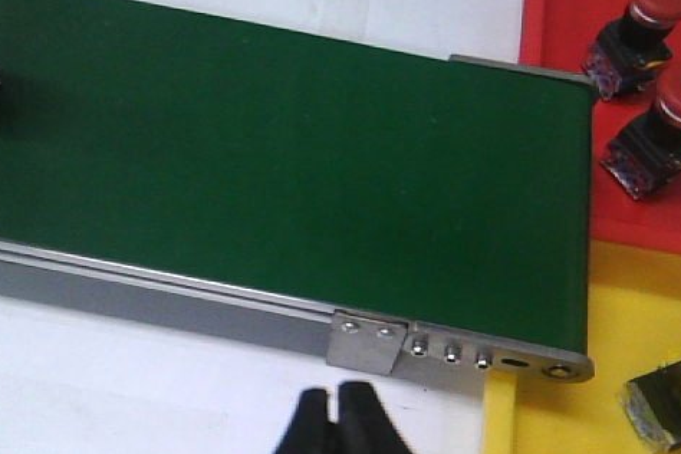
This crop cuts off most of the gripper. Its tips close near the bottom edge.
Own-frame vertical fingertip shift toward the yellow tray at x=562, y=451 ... down
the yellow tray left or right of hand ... right
